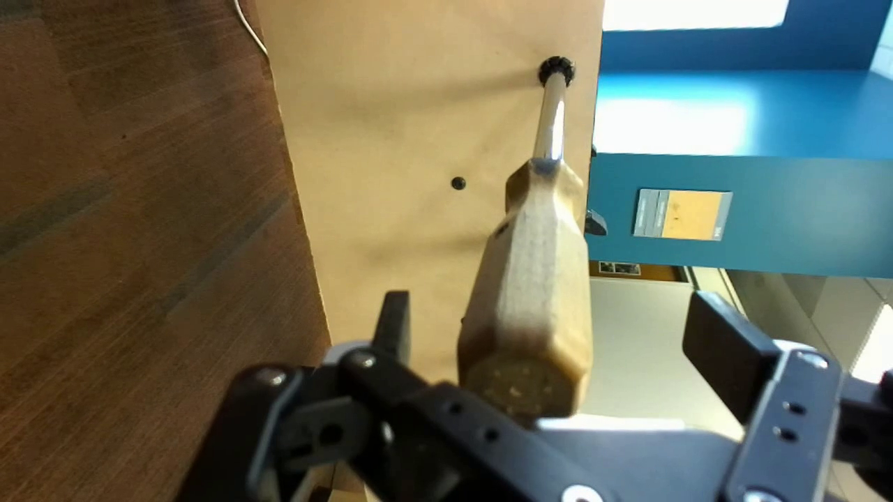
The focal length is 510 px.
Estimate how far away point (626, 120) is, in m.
2.58
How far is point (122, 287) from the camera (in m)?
1.07
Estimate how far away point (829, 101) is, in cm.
265.3
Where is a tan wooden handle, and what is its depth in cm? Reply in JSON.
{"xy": [525, 337], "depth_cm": 12.6}
